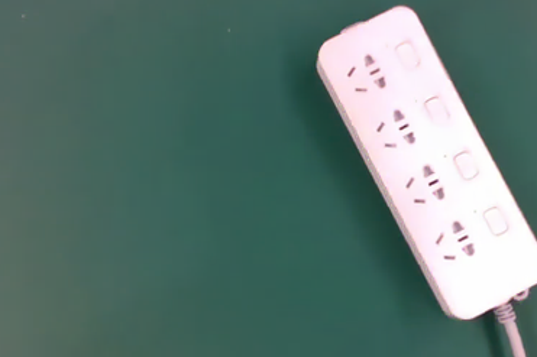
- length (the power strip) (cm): 21.0
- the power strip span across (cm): 7.6
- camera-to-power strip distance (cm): 43.1
